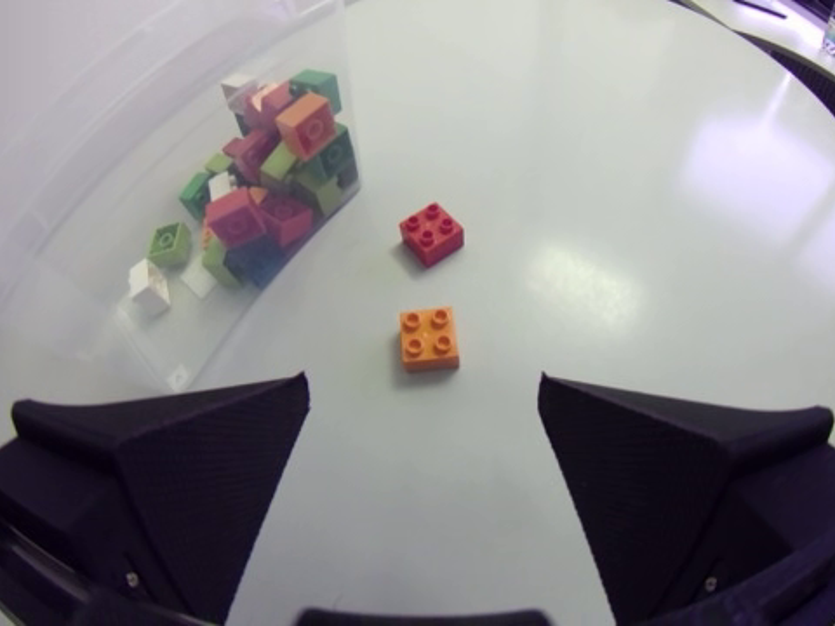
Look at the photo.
Operator: Based on the photo, is the orange duplo brick at [428, 336] too wide to grip with fingers that open to 48 millimeters?
Robot: Nope
Operator: which way does the container at [227, 72] move in the image to get to the green brick at [169, 246], up or down?
Robot: Down
Operator: would the container at [227, 72] travel farther from the camera or closer to it on its way to the orange duplo brick at [428, 336]?
Robot: Farther
Operator: For a robot that picked up the container at [227, 72], which way would it carry it to reach the orange duplo brick at [428, 336], left or right in the frame?
Robot: Right
Operator: To reach the orange duplo brick at [428, 336], which vertical direction in the picture must the container at [227, 72] travel?
Robot: Down
